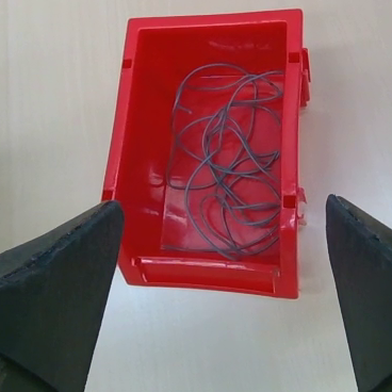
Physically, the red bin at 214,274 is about 0.178 m in length.
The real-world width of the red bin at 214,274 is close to 0.117 m.
